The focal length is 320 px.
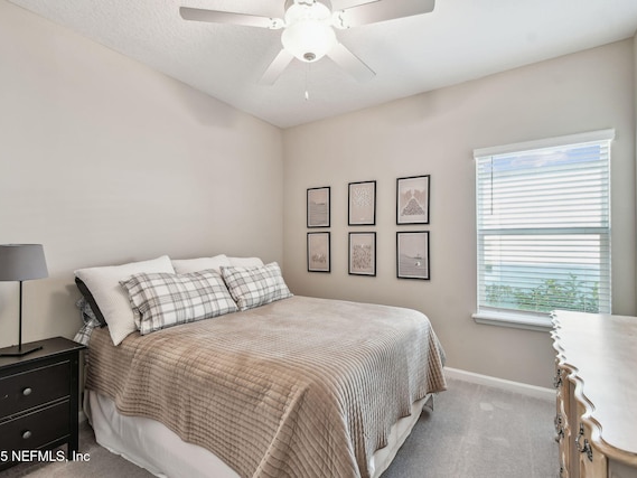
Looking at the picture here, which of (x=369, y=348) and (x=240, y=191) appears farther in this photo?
(x=240, y=191)

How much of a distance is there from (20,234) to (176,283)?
0.98 m

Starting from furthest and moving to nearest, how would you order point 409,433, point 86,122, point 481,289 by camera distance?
point 481,289
point 86,122
point 409,433

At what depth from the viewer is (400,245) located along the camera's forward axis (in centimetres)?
327

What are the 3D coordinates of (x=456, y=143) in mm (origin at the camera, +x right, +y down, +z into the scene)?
(1284, -885, 2967)

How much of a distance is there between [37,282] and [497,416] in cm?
331

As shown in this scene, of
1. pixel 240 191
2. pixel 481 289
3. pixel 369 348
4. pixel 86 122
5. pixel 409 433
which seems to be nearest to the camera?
pixel 369 348

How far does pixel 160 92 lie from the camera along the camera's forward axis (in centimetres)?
284

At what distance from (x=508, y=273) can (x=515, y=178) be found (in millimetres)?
821

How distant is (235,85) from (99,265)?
194 centimetres

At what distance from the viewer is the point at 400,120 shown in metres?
3.28

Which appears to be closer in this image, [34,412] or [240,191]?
[34,412]

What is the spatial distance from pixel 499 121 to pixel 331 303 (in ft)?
7.04

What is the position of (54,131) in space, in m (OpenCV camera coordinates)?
(-1.81, -0.74, 2.24)

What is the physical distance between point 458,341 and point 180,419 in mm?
2414

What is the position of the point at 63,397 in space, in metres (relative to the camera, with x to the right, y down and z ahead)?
(-1.51, 0.94, 1.93)

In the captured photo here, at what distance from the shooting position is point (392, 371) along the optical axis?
5.74 ft

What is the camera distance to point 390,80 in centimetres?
290

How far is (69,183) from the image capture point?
231 cm

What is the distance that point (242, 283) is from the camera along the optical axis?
8.76 feet

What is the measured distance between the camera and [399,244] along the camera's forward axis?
3.28 metres

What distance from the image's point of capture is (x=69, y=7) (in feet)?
6.82
